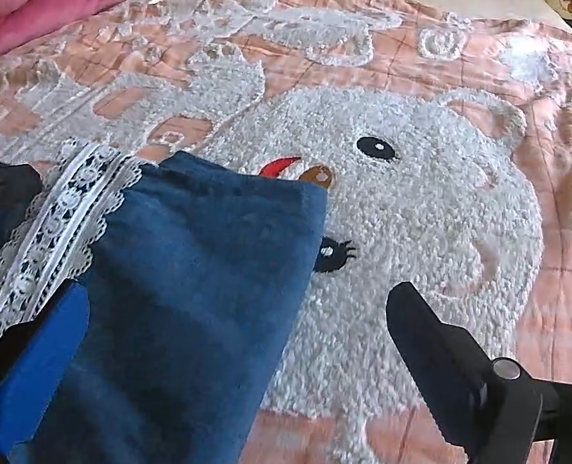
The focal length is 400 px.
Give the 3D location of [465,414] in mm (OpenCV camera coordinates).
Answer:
(39, 40, 73)

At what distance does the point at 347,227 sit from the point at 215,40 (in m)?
0.287

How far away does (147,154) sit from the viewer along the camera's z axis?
28.5 centimetres

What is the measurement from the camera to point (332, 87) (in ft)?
1.143

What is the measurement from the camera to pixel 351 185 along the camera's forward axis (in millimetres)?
262

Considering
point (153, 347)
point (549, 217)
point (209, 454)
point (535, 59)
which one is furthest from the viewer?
point (535, 59)

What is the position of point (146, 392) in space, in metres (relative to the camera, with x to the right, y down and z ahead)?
(-0.062, 0.077, 0.165)

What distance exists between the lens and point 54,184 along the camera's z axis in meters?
0.208

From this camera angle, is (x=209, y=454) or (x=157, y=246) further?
(x=157, y=246)

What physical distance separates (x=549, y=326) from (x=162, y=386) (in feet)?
0.681

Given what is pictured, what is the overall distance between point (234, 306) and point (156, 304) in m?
0.038

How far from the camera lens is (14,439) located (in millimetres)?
61

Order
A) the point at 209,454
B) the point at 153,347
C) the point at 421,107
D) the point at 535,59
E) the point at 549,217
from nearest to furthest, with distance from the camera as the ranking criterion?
the point at 209,454 → the point at 153,347 → the point at 549,217 → the point at 421,107 → the point at 535,59

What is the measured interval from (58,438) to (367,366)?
15.3 centimetres

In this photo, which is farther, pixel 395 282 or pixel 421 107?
pixel 421 107

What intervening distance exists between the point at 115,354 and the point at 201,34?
411 mm

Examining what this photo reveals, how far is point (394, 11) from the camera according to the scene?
50.4 cm

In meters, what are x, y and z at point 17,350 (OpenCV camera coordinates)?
(-0.060, 0.030, 0.073)

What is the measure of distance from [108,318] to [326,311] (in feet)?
0.361

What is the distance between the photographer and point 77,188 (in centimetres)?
21.0

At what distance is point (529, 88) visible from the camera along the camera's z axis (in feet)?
1.188

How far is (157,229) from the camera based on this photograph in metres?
0.202

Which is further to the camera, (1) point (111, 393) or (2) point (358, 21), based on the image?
(2) point (358, 21)
